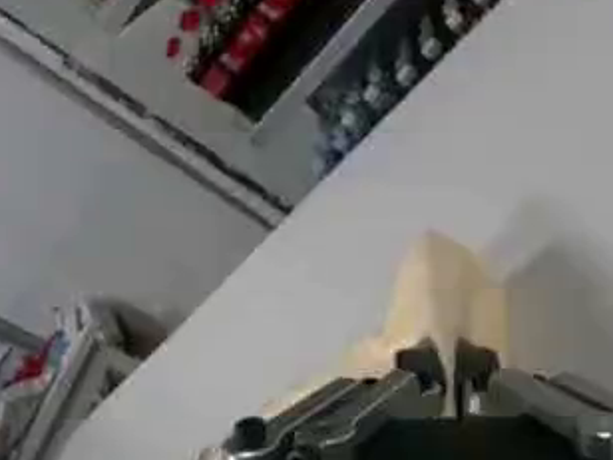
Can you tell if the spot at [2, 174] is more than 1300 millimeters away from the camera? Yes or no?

Yes

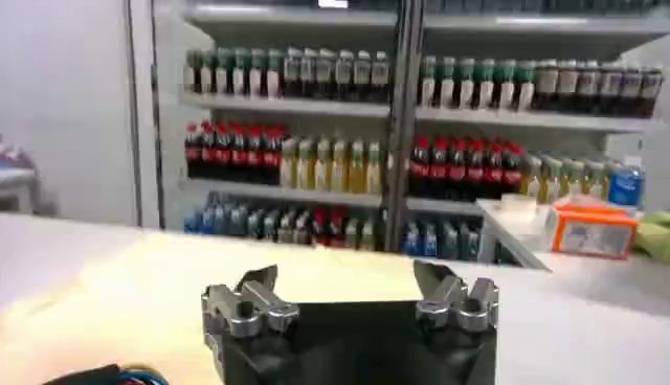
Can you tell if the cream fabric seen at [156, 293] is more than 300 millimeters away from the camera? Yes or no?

Yes

